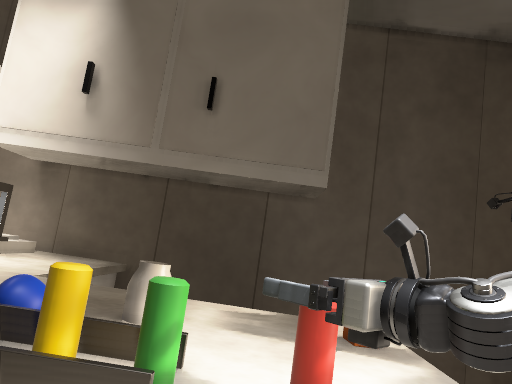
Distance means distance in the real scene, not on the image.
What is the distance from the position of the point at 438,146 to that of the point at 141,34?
1.78 m

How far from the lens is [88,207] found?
7.481 feet

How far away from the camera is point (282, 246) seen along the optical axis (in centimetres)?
222.3

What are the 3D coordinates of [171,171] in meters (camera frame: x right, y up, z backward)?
(-0.438, 0.106, -2.002)

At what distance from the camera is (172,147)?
6.145 ft

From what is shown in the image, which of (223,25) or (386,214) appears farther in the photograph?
(386,214)

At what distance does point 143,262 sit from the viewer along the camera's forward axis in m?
0.83

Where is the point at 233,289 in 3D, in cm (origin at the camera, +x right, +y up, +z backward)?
(-12.8, -55.5, -219.5)

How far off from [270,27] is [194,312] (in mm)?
1504

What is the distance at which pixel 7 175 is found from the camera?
2319 mm

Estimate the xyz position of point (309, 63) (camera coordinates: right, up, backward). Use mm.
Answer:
(266, 639, -1919)

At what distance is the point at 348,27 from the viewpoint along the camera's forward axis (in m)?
2.41

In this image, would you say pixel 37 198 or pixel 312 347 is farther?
pixel 37 198

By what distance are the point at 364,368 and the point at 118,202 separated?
188.7 cm

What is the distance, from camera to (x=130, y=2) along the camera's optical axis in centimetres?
198.8

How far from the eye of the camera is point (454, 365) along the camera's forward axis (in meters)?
2.11

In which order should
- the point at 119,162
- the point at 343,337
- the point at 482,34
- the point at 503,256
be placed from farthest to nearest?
1. the point at 482,34
2. the point at 503,256
3. the point at 119,162
4. the point at 343,337

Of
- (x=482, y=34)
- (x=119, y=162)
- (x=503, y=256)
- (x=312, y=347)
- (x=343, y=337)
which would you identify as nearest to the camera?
(x=312, y=347)

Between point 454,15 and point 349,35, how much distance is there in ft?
1.92

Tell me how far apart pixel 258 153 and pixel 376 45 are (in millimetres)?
1155

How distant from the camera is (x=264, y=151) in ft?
6.10

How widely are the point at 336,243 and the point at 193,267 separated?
2.735 feet

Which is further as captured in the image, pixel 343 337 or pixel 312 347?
pixel 343 337
